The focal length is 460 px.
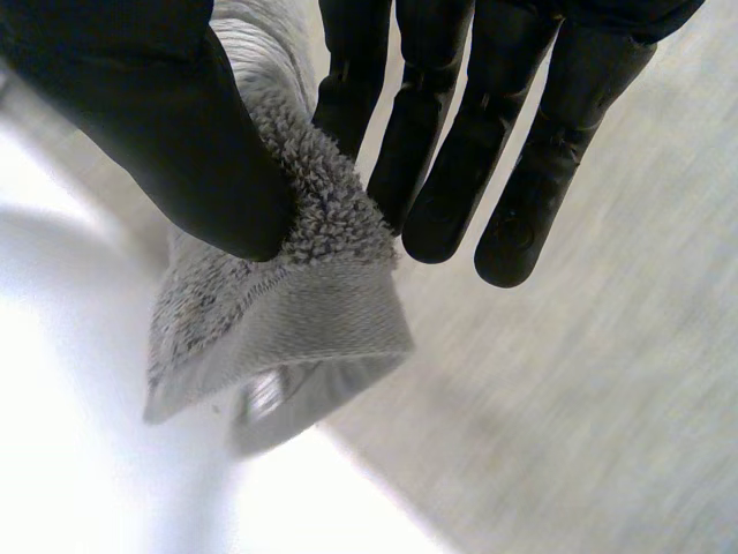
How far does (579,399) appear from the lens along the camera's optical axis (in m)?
0.520

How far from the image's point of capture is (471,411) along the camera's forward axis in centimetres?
56.2

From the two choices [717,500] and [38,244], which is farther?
[38,244]

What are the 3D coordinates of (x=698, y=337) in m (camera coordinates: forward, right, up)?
(0.479, 0.354, -0.068)

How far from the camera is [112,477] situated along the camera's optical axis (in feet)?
1.305

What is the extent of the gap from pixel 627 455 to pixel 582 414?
6.4 cm

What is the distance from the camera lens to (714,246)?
476mm

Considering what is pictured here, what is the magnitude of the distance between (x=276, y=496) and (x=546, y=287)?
1.272 feet

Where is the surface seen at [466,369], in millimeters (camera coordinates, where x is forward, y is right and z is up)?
(558, 124, -119)

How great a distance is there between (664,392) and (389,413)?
317 millimetres

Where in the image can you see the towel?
[301, 313]

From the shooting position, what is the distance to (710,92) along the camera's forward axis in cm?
48.0

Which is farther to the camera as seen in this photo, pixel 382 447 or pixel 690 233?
pixel 382 447

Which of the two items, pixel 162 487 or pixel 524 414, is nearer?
pixel 162 487

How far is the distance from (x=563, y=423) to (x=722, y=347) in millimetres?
182

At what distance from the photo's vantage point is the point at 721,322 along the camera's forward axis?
1.551 ft

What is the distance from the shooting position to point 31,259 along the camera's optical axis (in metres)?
0.560

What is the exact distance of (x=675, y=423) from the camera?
491mm
